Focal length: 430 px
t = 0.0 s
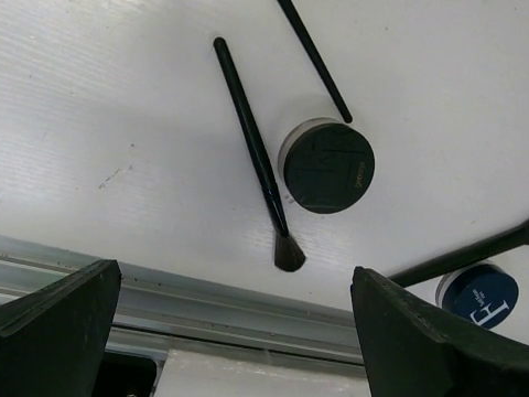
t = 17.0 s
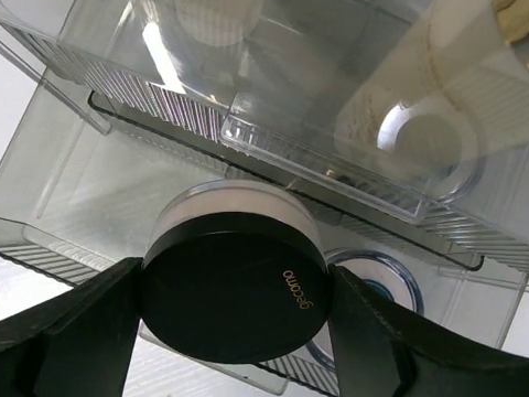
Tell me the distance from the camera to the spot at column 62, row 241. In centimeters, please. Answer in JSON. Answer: {"answer_cm": 28.4}
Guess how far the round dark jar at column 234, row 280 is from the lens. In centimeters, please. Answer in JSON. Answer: {"answer_cm": 12.9}
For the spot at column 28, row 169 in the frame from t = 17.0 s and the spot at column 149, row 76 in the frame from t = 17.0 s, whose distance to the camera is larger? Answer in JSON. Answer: {"answer": "spot at column 28, row 169 in the frame from t = 17.0 s"}
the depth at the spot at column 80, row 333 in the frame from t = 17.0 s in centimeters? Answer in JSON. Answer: {"answer_cm": 9.0}
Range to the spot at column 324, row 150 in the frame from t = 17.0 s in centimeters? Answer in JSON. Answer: {"answer_cm": 13.8}
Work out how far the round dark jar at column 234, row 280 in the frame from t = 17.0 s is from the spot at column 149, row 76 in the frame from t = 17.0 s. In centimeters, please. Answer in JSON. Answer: {"answer_cm": 7.1}
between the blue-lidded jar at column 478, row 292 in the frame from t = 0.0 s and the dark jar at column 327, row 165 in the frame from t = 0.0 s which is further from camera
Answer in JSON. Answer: {"answer": "blue-lidded jar"}
